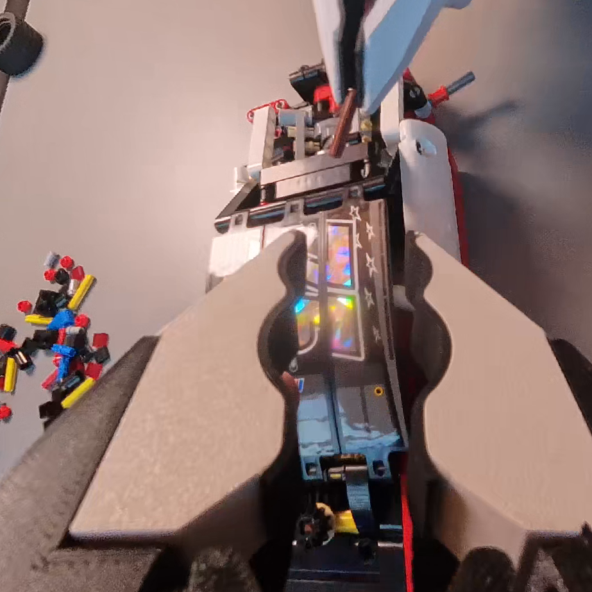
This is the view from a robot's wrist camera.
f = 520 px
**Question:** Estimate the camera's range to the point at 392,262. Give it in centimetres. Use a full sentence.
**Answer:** From the lens, the point at 392,262 is about 18.3 cm away.

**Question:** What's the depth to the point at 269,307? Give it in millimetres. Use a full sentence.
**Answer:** Measured from the camera, the point at 269,307 is 103 mm away.

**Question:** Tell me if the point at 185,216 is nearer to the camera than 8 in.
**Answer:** no

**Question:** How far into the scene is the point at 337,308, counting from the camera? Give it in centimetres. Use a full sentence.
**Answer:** From the viewpoint of this photo, the point at 337,308 is 17.1 cm away.

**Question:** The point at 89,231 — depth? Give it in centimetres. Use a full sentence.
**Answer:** In this image, the depth of the point at 89,231 is roughly 34.9 cm.

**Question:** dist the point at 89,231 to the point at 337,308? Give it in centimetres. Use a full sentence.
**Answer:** Measured point to point, the point at 89,231 and the point at 337,308 are 23.4 cm apart.

